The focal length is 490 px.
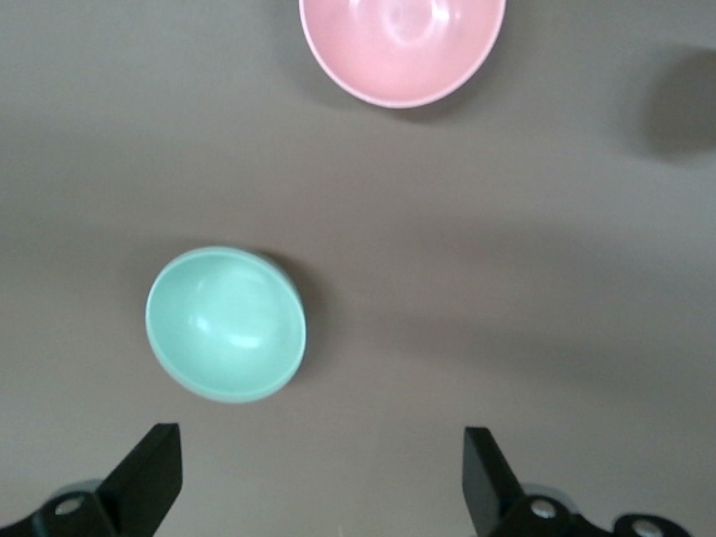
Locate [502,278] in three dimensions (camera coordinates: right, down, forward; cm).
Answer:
(12.5, 0.9, 42.0)

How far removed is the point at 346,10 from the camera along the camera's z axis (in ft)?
1.14

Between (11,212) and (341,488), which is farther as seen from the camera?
(341,488)

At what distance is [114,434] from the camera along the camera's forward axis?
510 millimetres

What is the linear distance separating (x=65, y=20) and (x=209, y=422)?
384mm

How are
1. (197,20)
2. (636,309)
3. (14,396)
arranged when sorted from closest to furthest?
(197,20), (636,309), (14,396)

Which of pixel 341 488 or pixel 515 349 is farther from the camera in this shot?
pixel 341 488

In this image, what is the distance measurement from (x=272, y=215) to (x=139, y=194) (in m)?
0.12

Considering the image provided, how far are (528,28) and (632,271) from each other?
21.6cm

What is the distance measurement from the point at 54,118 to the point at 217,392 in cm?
27.6

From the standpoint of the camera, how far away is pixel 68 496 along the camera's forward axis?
0.357 ft

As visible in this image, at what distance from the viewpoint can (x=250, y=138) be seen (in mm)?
402

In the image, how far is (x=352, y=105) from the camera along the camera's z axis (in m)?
0.39

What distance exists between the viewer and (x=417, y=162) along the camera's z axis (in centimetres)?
39.6

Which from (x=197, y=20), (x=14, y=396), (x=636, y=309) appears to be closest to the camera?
(x=197, y=20)

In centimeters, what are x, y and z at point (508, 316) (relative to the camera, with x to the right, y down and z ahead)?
(13.4, 4.2, 43.0)

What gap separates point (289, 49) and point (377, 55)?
2.85 inches

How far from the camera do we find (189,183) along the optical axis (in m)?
0.42

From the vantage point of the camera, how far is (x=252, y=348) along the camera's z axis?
45.1cm

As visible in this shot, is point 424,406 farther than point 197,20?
Yes

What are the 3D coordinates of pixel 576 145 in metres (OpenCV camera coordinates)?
(0.174, -0.098, 0.381)

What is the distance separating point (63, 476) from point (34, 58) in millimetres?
430

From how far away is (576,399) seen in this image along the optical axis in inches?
17.70
